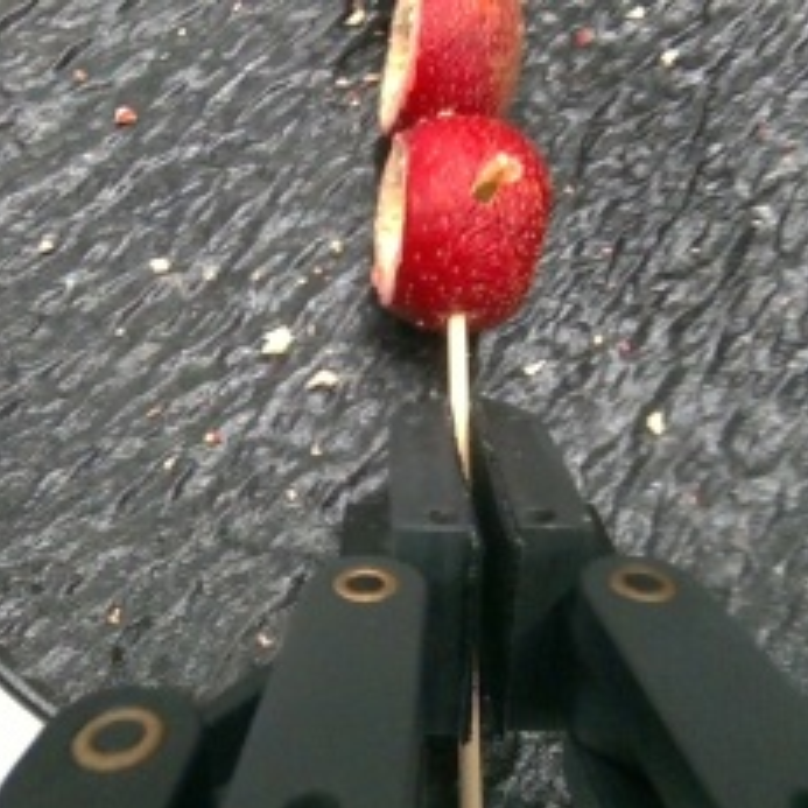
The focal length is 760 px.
depth reading for the stick @ (x=459, y=390) (cm): 10.0
estimated depth of the cored red fruit @ (x=466, y=183) (cm): 8.9
object width the cored red fruit @ (x=466, y=183) (cm): 2.1
Euclidean distance the cored red fruit @ (x=466, y=183) to the stick @ (x=459, y=390) (cm): 2.6
